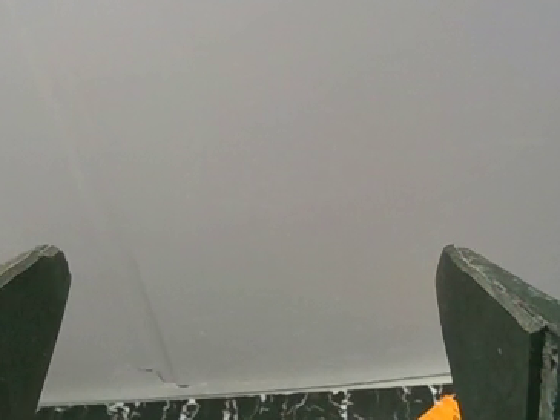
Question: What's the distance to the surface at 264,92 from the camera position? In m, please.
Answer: 0.729

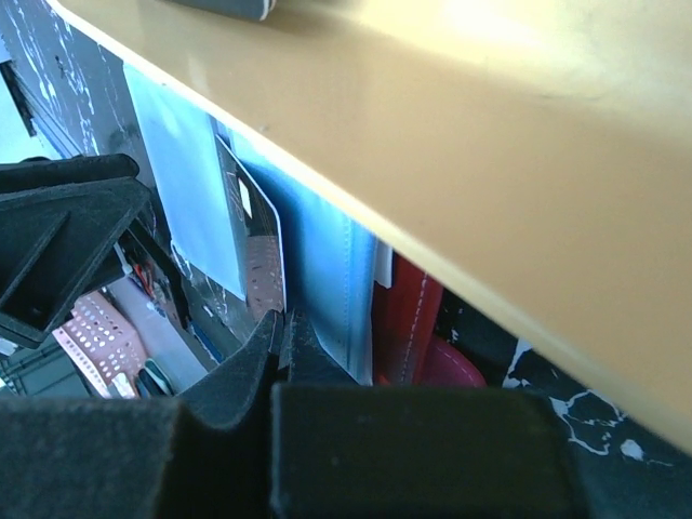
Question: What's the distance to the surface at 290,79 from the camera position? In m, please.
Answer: 0.066

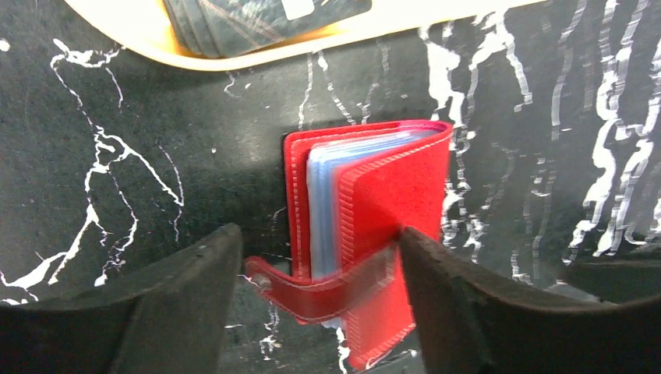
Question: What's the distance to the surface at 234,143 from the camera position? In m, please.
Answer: 0.140

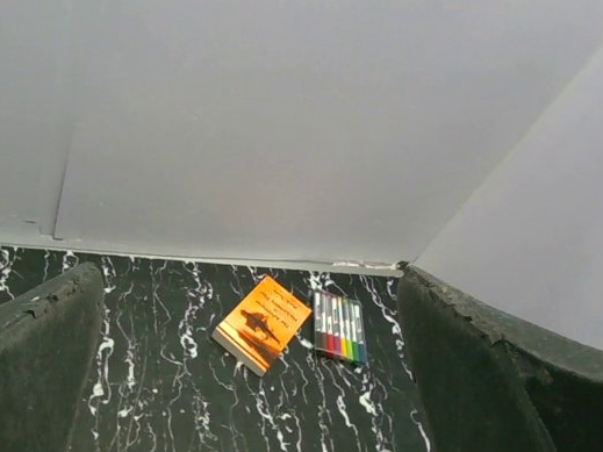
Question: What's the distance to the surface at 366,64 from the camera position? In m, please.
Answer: 0.770

